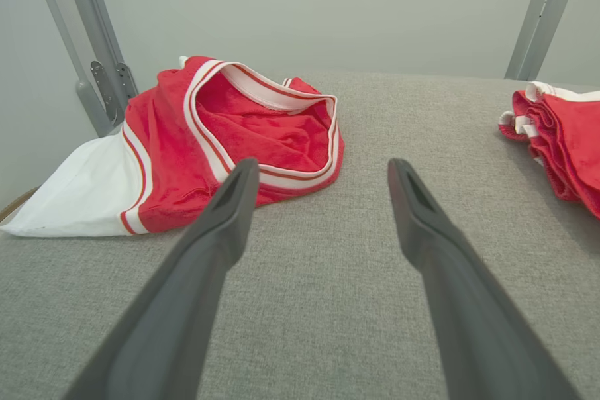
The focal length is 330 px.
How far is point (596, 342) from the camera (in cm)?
17.3
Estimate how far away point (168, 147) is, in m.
0.256
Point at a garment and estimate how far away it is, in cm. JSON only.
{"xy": [134, 183], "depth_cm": 25.6}
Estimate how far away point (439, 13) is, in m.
0.699
